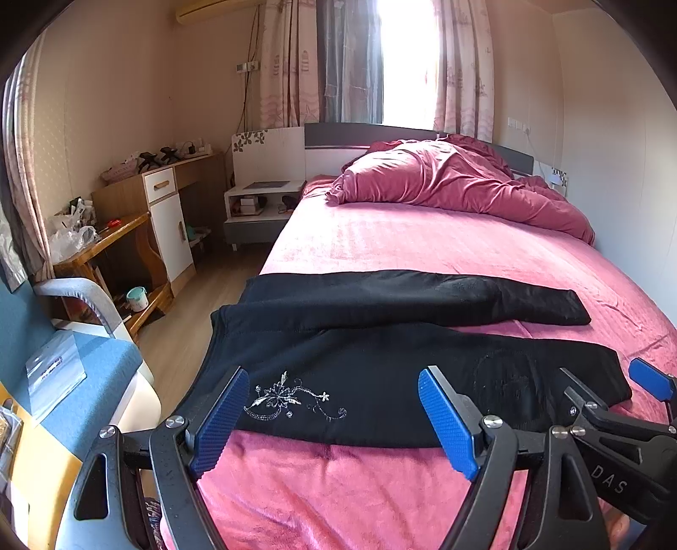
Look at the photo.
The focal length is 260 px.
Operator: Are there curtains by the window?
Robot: Yes, there are.
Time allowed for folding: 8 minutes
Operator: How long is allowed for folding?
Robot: 8 minutes
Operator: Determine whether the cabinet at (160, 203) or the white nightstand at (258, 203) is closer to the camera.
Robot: The cabinet, it seems.
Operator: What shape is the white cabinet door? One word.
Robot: Rectangular
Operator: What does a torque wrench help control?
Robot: It helps control how tightly a bolt or nut is fastened.
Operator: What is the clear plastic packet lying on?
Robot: The blue chair seat
